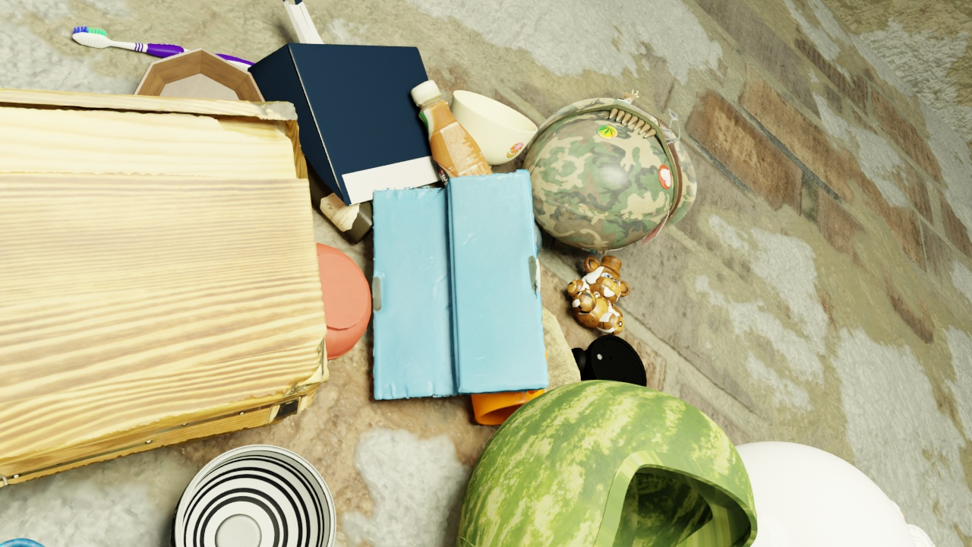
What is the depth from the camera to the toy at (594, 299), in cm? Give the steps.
Edges: (605, 255), (605, 334)
Physical span across the view: about 10.4 cm
Apparent span = 334 - 255 = 79 px
Focal length: about 700 px
Distance from the camera = focal length * physical span / apparent span = 700 * 10.4 / 79 = 92.2 cm
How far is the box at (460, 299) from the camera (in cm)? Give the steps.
Edges: (460, 177), (460, 394)
Physical span across the view: about 22.0 cm
Apparent span = 394 - 177 = 217 px
Distance from the camera = focal length * physical span / apparent span = 700 * 22.0 / 217 = 71.0 cm
